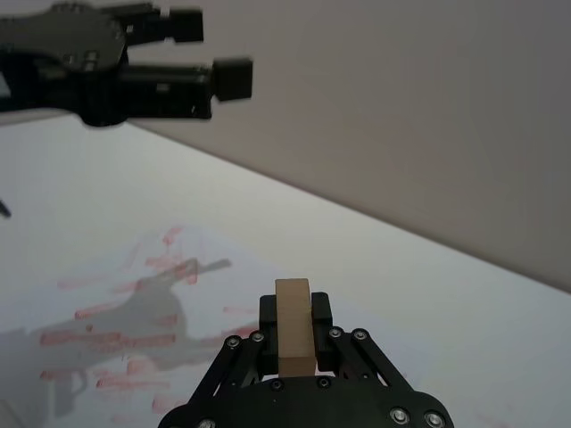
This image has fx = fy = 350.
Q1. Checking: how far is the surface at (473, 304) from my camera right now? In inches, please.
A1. 12.3 in

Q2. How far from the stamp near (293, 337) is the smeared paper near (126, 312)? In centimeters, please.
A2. 18.4 cm

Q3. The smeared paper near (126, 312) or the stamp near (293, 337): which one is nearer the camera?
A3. the stamp

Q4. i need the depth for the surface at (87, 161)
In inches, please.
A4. 19.9 in

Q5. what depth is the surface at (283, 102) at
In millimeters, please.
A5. 459 mm

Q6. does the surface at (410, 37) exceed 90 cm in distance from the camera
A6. no

